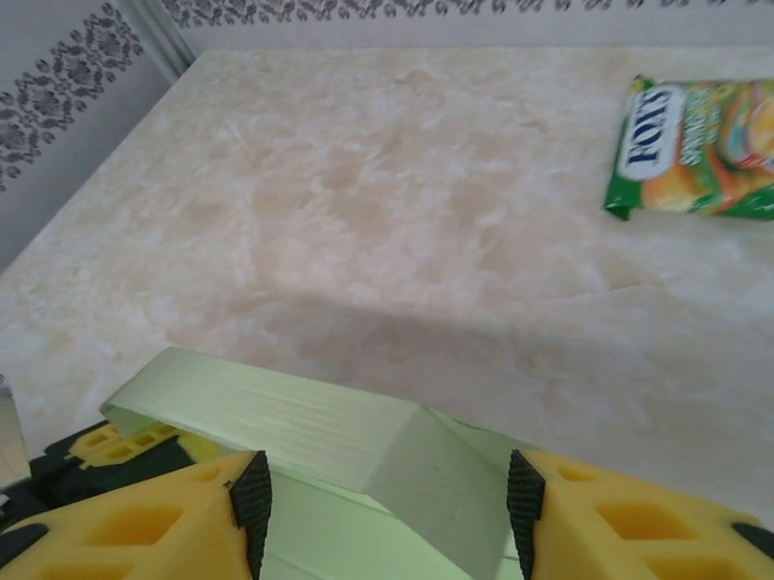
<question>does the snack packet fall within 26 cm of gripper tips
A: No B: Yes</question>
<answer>A</answer>
